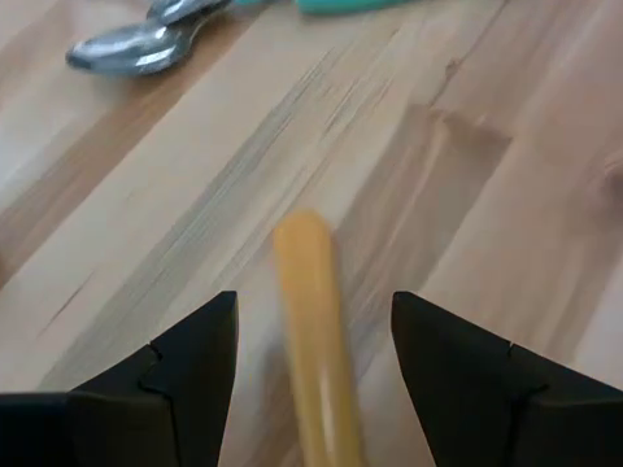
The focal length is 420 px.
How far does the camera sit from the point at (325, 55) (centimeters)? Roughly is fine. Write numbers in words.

Nineteen centimetres

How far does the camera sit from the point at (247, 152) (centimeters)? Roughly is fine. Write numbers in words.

Seventeen centimetres

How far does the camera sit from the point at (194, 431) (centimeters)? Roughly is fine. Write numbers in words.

Seven centimetres

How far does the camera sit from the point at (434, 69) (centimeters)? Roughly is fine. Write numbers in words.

Seventeen centimetres

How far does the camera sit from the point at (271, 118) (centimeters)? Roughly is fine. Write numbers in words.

Seventeen centimetres

